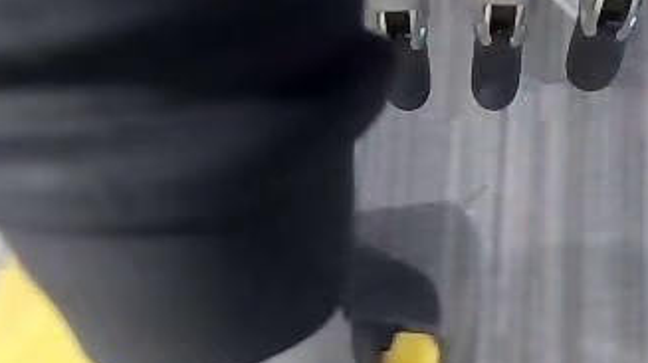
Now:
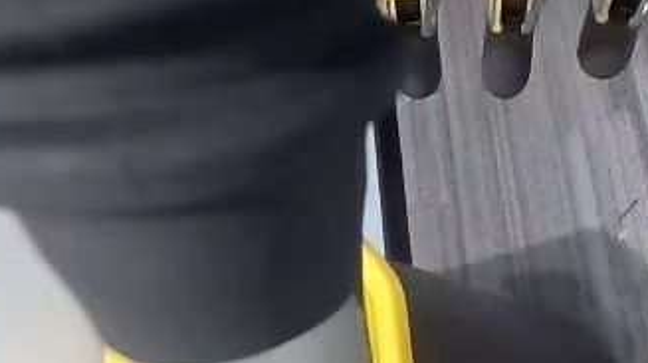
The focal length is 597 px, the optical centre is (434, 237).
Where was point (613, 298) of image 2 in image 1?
[451, 262]
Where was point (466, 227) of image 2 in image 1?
[369, 181]
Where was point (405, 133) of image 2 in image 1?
hidden
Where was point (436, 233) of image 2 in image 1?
hidden
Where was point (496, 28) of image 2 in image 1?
on the gripper
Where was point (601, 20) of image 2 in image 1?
on the gripper
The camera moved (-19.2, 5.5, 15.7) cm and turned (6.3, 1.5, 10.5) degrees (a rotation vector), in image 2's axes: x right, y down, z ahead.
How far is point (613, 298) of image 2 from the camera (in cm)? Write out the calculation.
Same point in image 1: (451, 262)
Lens distortion: small
Without the rotation = (451, 262) rotated by (-6.3, -1.5, -10.5) degrees = (446, 326)
Shift in x = 446 - 613 = -167 px
Pixels from centre = 446 - 434 = 12 px
Depth = (focal length * move right - pixels from centre * move ahead) / shift = (597 * (-19.2) - 12 * 15.7) / (-167) = (-11462.4 - 188.4) / (-167) = -11650.8 / (-167) = 69.8 cm
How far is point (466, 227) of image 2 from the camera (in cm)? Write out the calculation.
Same point in image 1: (369, 181)
Lens distortion: small
Without the rotation = (369, 181) rotated by (-6.3, -1.5, -10.5) degrees = (350, 261)
Shift in x = 350 - 466 = -116 px
Pixels from centre = 350 - 434 = -84 px
Depth = (focal length * move right - pixels from centre * move ahead) / shift = (597 * (-19.2) - (-84) * 15.7) / (-116) = (-11462.4 - (-1318.8)) / (-116) = -10143.6 / (-116) = 87.4 cm
